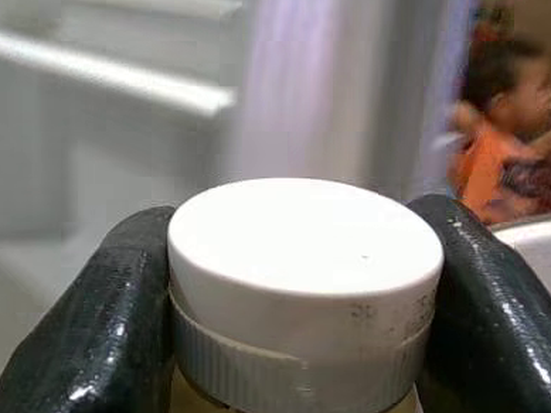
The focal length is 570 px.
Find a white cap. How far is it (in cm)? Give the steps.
Position in the image: (303, 280)
Edge pixels: (174, 301), (432, 301)
Size in pixels = 432 - 174 = 258 px
Actual size: about 3.2 cm
Depth = focal length * actual size / size in pixels = 570 * 3.2 / 258 = 7.1 cm
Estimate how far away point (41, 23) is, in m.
0.419
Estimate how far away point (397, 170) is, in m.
0.311
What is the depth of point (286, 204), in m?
0.087
